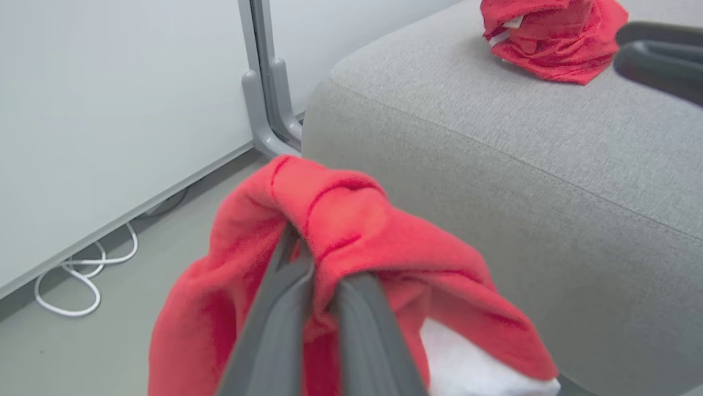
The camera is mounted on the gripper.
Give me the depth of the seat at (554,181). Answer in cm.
Roughly 35.1 centimeters.

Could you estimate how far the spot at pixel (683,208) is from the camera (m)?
The spot at pixel (683,208) sits about 0.310 meters away.

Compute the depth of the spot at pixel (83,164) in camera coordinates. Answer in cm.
55.9 centimeters.

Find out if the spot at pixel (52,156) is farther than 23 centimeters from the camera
Yes

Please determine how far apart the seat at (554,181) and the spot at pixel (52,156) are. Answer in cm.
Close to 67.8 centimeters.

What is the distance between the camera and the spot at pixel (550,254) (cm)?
36.1 centimeters, roughly.

